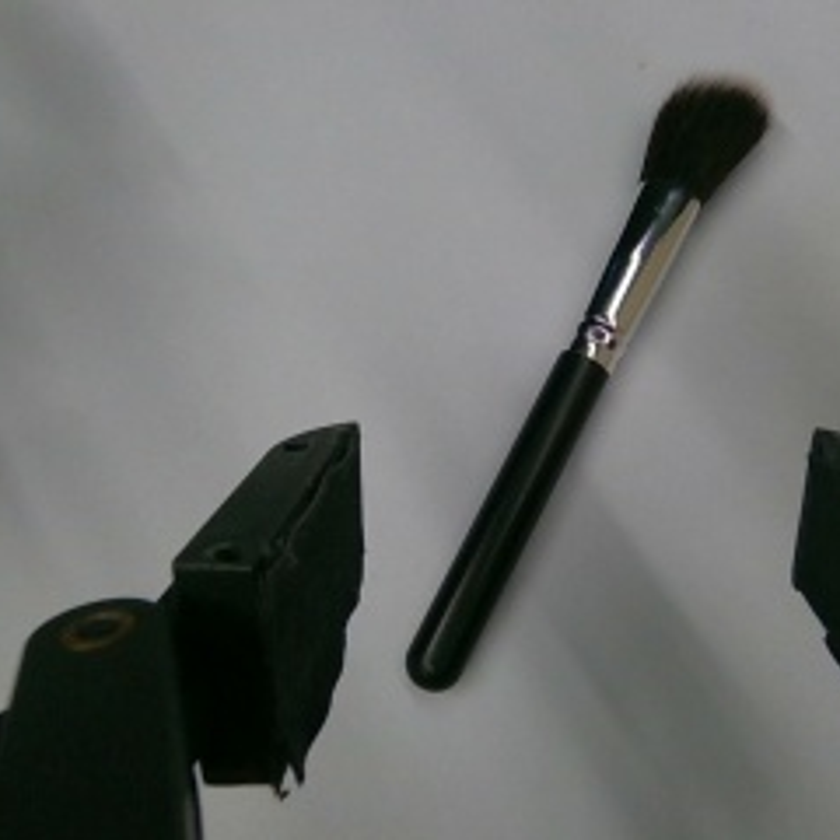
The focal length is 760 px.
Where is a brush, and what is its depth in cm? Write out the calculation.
Position in the image: (712, 117)
Opposite edges: (407, 666), (734, 82)
Size in the image = √((734 - 407)² + (666 - 82)²) = 669 px
True size ≈ 15.3 cm
Distance from the camera = focal length × true size / size in the image = 760 × 15.3 / 669 = 17.4 cm
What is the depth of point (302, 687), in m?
0.077
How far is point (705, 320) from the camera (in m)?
0.176
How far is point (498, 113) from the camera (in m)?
0.196
